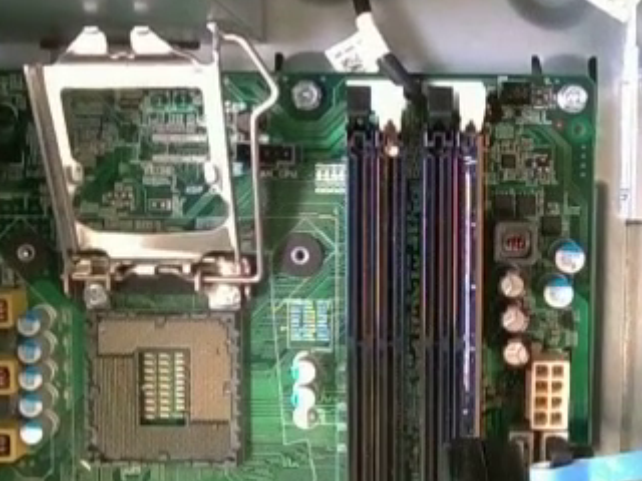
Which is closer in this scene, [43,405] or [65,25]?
[65,25]

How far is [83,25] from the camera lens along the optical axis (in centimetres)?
20.1

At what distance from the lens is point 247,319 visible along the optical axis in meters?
0.224

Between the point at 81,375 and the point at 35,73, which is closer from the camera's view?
the point at 35,73

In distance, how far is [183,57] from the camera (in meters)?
0.194

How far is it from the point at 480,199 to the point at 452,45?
4.8 centimetres

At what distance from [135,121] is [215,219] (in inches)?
1.35

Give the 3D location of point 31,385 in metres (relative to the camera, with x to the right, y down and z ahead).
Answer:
(-0.076, 0.039, 0.224)

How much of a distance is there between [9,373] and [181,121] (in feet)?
0.272

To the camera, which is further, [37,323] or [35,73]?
[37,323]

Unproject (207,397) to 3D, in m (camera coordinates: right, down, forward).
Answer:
(-0.030, 0.043, 0.225)

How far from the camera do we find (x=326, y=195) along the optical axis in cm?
21.9

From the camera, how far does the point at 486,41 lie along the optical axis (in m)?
0.220

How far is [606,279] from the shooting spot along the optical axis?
222 millimetres

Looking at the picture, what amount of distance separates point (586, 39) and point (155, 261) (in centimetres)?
13.5

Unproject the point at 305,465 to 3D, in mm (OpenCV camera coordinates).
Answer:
(-4, 63, 227)

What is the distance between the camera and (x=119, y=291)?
0.226 meters

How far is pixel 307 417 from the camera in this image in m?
0.225

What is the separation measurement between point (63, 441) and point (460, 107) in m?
0.144

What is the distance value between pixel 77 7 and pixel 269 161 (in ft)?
0.192

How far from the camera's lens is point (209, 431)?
0.226 meters
